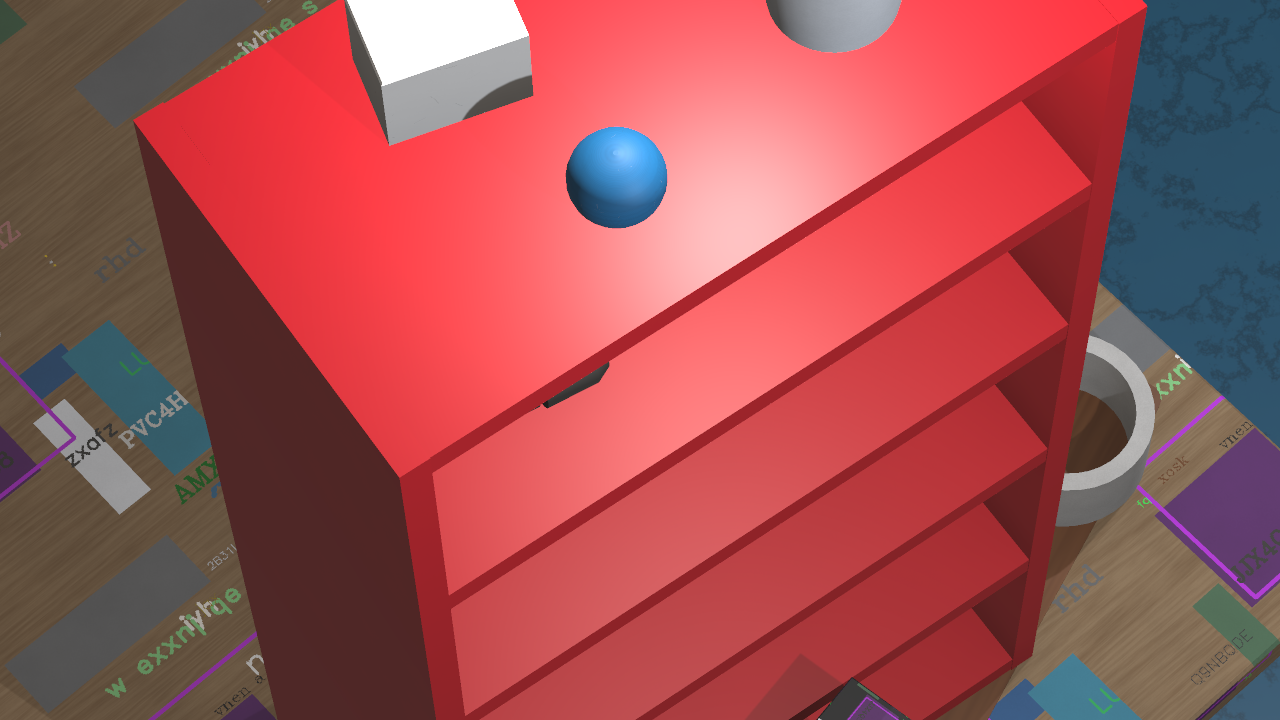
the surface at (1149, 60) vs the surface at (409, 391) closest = surface at (409, 391)
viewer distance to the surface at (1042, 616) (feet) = 7.8
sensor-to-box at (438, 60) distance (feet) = 5.5
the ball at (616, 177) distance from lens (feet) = 5.5
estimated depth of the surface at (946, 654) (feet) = 7.7
